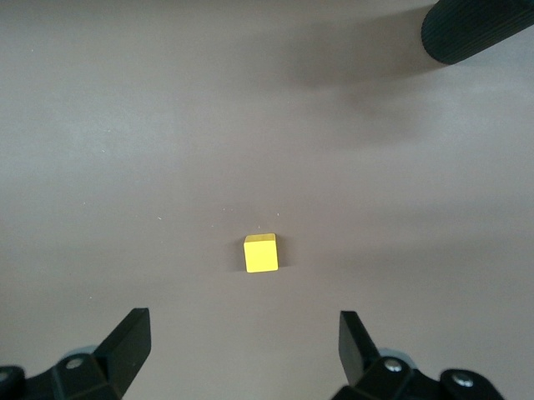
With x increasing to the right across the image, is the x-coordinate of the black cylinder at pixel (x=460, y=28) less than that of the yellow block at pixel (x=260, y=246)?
no
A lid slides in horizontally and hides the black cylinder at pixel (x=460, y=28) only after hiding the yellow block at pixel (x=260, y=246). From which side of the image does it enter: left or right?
left
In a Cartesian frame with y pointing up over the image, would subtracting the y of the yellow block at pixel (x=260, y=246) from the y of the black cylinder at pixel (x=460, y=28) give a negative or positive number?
positive
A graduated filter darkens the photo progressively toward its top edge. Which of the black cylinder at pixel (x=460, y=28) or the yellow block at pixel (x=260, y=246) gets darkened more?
the black cylinder
